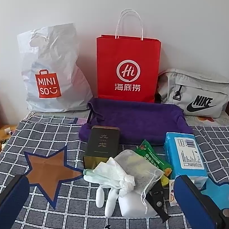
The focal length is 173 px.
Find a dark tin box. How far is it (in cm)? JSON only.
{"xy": [101, 145], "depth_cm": 41.2}
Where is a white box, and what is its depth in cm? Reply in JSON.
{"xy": [134, 205], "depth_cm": 29.3}
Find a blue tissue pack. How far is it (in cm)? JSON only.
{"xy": [185, 154], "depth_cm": 39.3}
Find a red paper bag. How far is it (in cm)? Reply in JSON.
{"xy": [128, 69], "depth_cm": 59.0}
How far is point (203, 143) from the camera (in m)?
0.50
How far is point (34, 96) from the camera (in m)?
0.60
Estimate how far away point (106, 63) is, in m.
0.59
